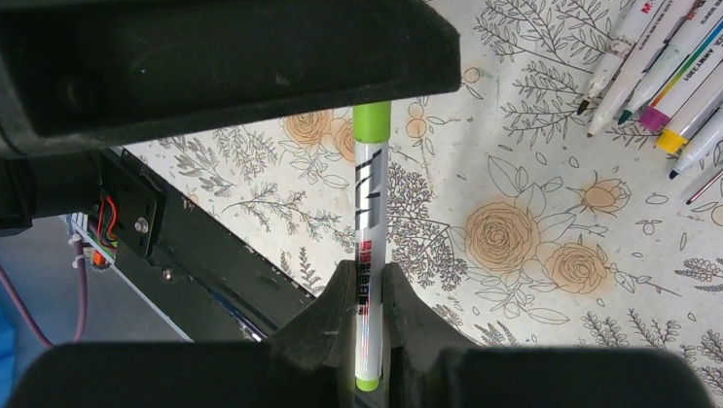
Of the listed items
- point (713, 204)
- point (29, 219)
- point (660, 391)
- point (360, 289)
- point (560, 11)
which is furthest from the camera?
point (29, 219)

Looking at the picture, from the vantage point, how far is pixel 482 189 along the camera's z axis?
0.229m

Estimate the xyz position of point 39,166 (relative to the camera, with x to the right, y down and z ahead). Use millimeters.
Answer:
(-271, -31, 360)

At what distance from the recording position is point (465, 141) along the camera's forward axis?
9.07 inches

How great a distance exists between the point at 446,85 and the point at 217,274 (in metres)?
0.306

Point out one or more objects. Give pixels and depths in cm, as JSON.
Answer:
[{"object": "pen", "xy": [372, 210], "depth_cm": 12.9}]

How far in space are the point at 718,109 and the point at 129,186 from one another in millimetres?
418

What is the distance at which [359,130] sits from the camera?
120 millimetres

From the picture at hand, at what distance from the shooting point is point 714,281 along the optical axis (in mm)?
180

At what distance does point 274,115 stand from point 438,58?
0.118 ft

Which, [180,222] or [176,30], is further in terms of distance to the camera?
[180,222]

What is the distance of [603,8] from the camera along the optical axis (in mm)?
189

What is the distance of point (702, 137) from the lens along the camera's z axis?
17.0 centimetres

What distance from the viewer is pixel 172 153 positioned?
36.1 cm

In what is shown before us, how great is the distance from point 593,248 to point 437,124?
104mm

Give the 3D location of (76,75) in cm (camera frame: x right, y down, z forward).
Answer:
(-5.1, -2.3, 7.7)

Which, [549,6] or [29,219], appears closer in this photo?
[549,6]

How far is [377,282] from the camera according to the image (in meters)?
0.140
